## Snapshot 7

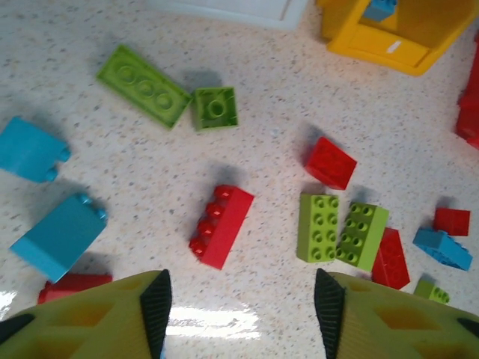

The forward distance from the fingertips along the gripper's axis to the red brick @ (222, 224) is 11.5cm.
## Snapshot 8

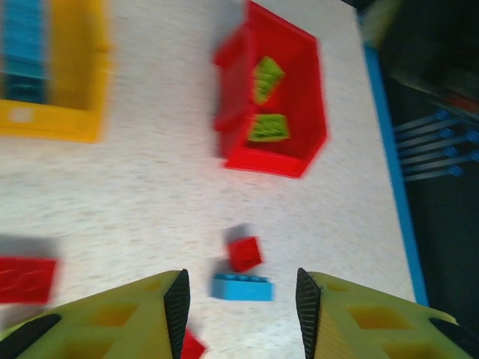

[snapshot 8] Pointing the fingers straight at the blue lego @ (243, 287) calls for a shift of 0.0cm left and 16.0cm down.
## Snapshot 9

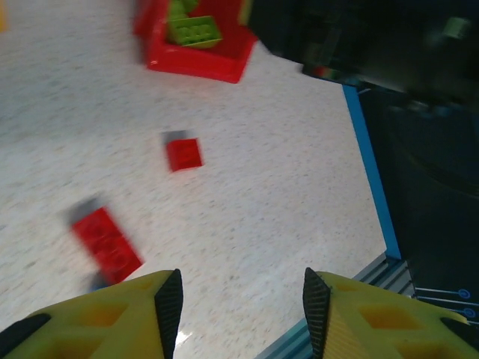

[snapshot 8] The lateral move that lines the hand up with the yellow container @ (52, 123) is 14.7cm left.
